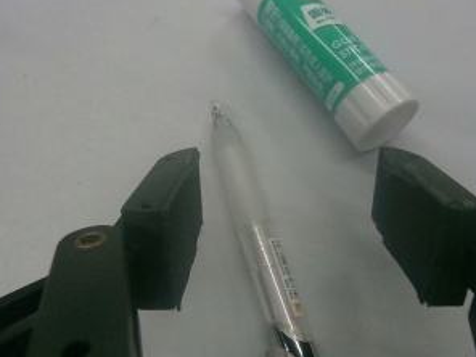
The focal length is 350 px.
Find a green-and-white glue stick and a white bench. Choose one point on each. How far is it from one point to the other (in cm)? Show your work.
Green-and-white glue stick: pixel (325, 52), depth ≈ 12.1 cm
White bench: pixel (44, 105), depth ≈ 14.8 cm
Gap across the image ≈ 11.6 cm
Depth gap = 14.8 - 12.1 = 2.7 cm
Distance = √(gap across the image² + depth gap²) = √(11.6² + 2.7²) = 11.9 cm
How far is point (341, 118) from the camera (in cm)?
12.0
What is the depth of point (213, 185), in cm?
12.8
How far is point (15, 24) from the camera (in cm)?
17.1
